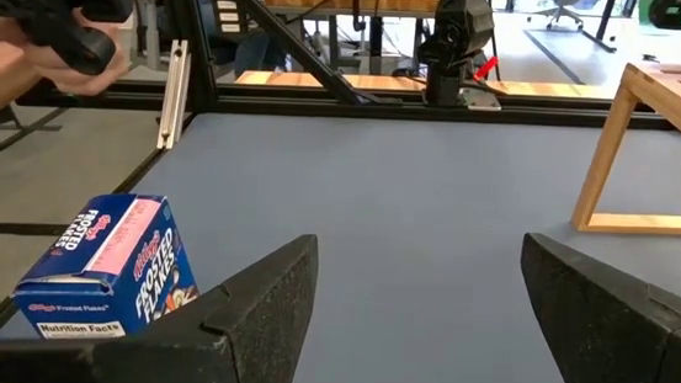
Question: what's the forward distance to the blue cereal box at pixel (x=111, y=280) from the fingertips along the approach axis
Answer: 5.8 centimeters

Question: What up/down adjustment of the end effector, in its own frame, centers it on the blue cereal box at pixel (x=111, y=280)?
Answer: 4.8 centimeters down

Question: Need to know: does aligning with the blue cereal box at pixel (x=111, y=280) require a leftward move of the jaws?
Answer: Yes

